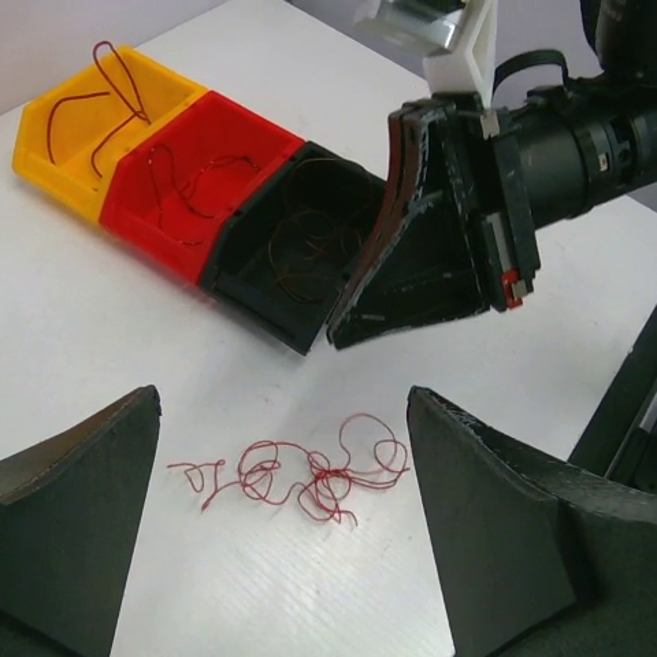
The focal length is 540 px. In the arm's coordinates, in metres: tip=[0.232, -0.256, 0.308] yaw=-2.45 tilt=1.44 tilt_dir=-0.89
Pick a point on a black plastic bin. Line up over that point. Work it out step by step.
Black plastic bin: at (279, 266)
Going straight down, the gripper lands at: (251, 567)
Gap right in the picture ≈ 0.019 m
Gap up in the picture ≈ 0.280 m
Picture right, in the arm's axes = (cos(yaw), sin(yaw)) = (cos(-2.45), sin(-2.45)) = (-0.770, -0.638)
Picture up, in the arm's axes = (-sin(yaw), cos(yaw)) = (0.638, -0.770)
Move = gap right × picture right + gap up × picture up = 0.019 × (-0.770, -0.638) + 0.280 × (0.638, -0.770) = (0.164, -0.228) m
Goal = tip + move = (0.232, -0.256) + (0.164, -0.228) = (0.396, -0.484) m
Length of the move = √(0.164² + (-0.228)²) = 0.281 m
Lined up to begin with (within 0.02 m)? 0.281 ≥ 0.02, so no
